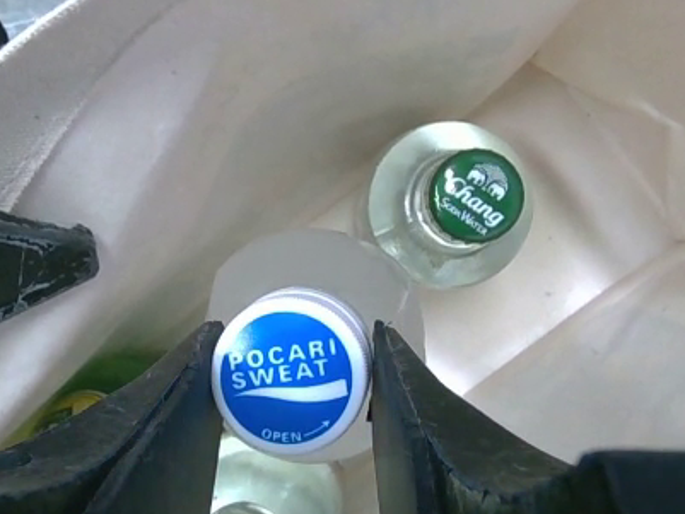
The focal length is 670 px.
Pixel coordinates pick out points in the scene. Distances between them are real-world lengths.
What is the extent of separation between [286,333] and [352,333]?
0.012m

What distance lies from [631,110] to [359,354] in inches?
9.42

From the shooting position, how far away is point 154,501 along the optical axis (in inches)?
3.29

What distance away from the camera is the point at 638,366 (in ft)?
0.911

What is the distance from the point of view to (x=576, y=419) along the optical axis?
0.915ft

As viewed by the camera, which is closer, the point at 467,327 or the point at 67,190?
the point at 67,190

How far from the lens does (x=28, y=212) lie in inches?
5.33

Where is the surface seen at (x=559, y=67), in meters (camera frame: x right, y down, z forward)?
(0.104, -0.091, 0.325)

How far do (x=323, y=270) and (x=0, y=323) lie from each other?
0.077 m

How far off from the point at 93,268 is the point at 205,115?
0.045 metres

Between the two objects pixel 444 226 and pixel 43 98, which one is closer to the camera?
pixel 43 98

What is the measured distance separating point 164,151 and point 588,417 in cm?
20.6

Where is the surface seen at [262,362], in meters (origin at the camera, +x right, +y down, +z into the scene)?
(-0.015, 0.019, 0.123)

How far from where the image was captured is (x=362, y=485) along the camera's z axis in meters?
0.310

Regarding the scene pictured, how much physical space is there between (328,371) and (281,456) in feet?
0.060

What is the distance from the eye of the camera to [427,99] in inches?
10.06

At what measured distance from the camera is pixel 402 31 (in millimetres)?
178

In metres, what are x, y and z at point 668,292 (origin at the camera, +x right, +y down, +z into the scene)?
(0.147, 0.016, 0.306)

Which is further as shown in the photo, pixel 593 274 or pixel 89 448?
pixel 593 274

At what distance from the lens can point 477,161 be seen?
190mm

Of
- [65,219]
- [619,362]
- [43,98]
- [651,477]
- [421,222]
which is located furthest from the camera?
[619,362]

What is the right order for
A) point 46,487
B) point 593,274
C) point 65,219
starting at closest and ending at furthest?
1. point 46,487
2. point 65,219
3. point 593,274

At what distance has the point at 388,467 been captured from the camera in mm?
103
